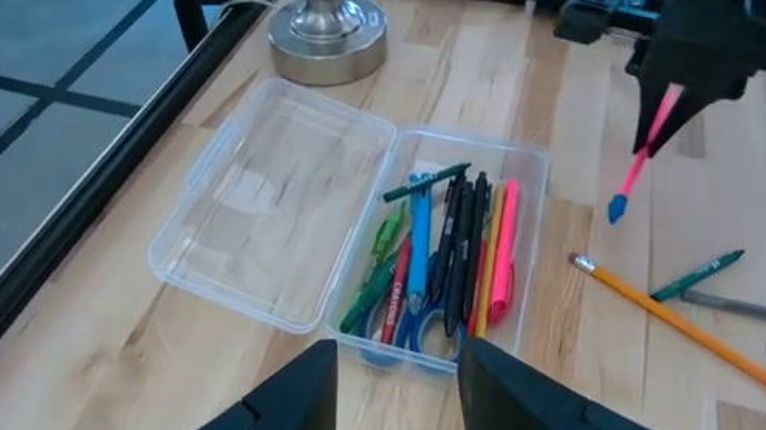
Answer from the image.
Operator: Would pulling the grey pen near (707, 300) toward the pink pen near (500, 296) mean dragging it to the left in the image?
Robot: yes
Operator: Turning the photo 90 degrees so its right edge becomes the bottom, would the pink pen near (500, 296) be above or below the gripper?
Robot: below
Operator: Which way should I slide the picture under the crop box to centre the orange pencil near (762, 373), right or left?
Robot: left
